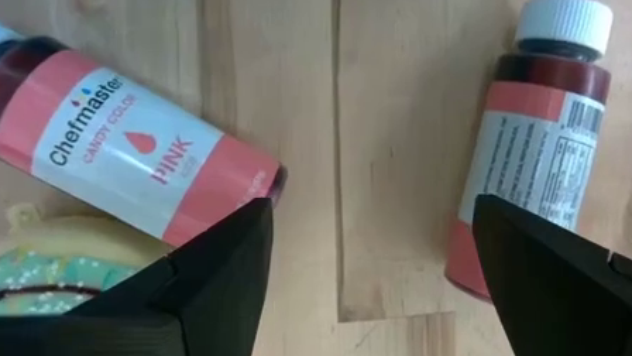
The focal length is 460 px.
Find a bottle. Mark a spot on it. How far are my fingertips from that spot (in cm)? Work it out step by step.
Where the fingertips would meet: at (386, 223), depth ≈ 10.9 cm
Bottle: at (62, 117), depth ≈ 10.9 cm
Forward = object depth − fingertip depth = 10.9 − 10.9 = 0.0 cm
Right of the fingertips ≈ -7.7 cm
Down from the fingertips ≈ -2.5 cm
Distance = √(forward² + right² + down²) = √(0.0² + (-7.7)² + (-2.5)²) = 8.1 cm
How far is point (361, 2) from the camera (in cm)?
15.3
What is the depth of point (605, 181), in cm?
17.3
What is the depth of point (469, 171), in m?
0.16
